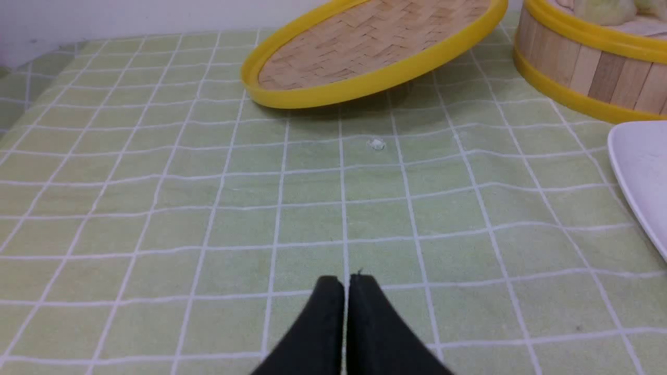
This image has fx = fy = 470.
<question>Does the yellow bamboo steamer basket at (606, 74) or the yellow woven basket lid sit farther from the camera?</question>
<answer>The yellow woven basket lid</answer>
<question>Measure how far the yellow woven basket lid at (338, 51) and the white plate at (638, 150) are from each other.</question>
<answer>11.6 inches</answer>
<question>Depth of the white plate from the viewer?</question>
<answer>13.5 inches</answer>
